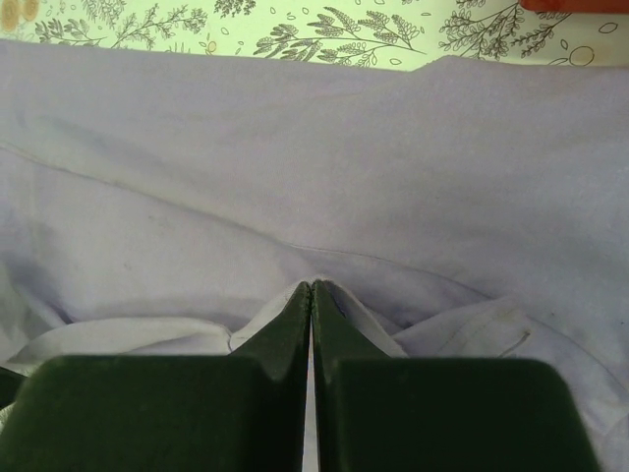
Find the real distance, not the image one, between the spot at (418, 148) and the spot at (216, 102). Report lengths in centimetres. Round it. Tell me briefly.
roughly 15 cm

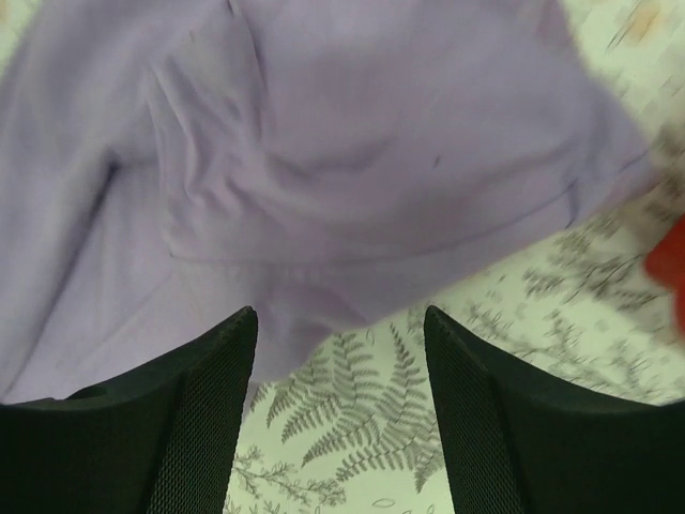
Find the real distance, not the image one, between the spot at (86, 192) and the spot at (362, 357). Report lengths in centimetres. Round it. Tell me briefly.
roughly 18 cm

